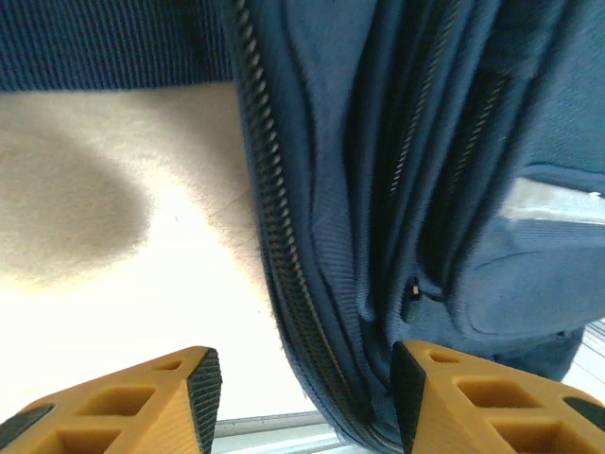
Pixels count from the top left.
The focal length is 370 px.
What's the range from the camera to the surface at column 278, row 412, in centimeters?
20 centimeters

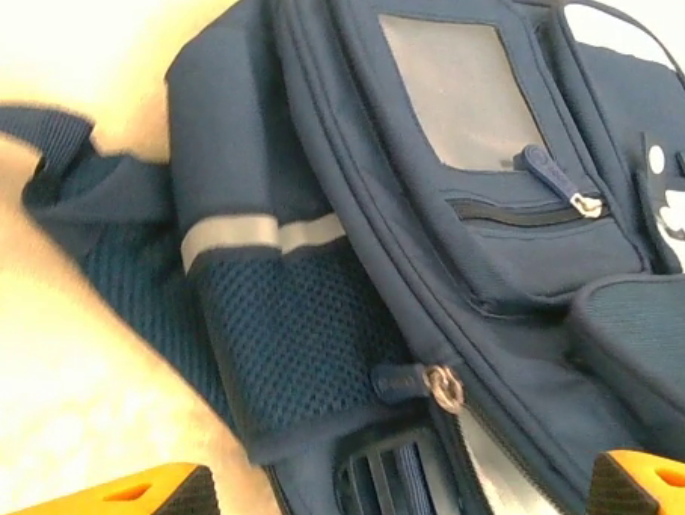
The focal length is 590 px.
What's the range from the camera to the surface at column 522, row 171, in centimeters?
25 centimeters

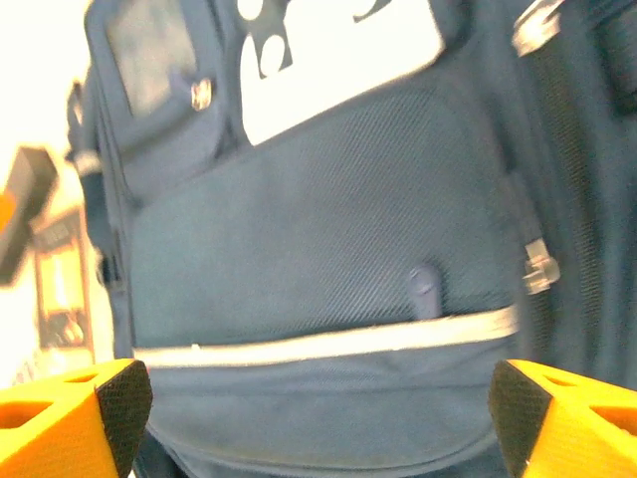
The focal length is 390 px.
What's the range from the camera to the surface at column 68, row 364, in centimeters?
42 centimeters

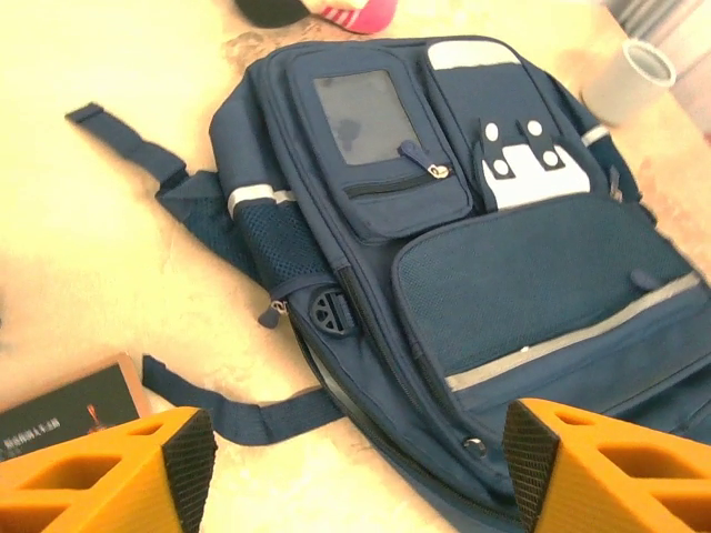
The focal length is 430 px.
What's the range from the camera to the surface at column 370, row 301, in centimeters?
28 centimeters

